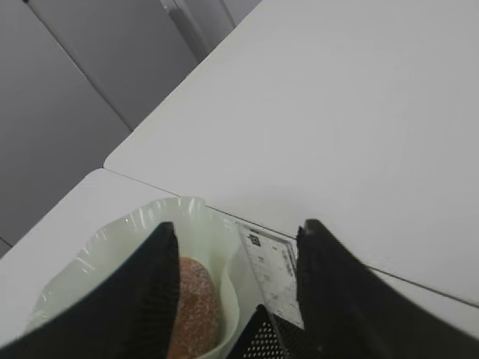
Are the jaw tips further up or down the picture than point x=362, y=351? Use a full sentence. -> The jaw tips are further up in the picture.
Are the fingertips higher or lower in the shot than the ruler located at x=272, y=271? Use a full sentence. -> The fingertips are higher in the shot.
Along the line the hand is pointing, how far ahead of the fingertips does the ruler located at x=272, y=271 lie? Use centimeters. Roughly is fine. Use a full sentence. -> The forward distance from the fingertips along the gripper's pointing direction to the ruler located at x=272, y=271 is 3 cm.
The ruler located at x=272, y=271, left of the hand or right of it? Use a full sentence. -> Horizontally, the ruler located at x=272, y=271 is offset from the gripper to the right.
